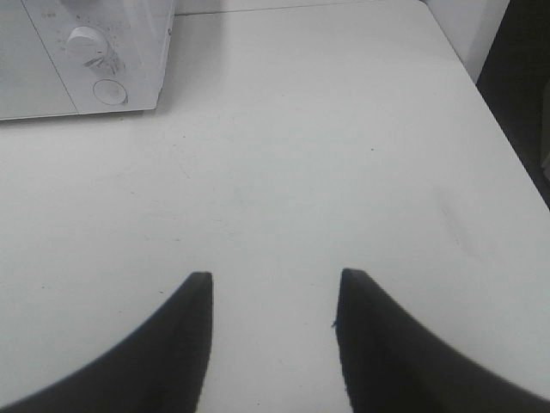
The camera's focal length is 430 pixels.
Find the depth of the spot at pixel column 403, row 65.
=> About 23.3 inches from the camera.
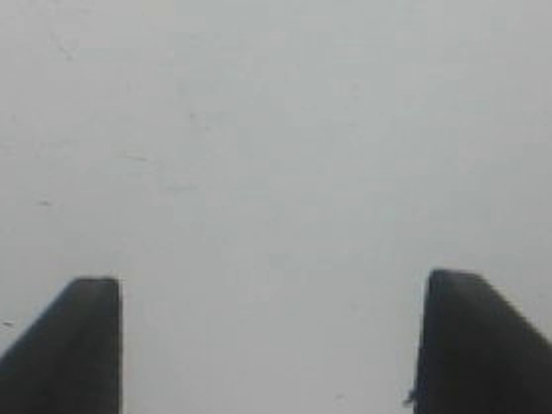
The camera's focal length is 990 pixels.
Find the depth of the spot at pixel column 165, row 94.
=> About 17.8 inches from the camera.
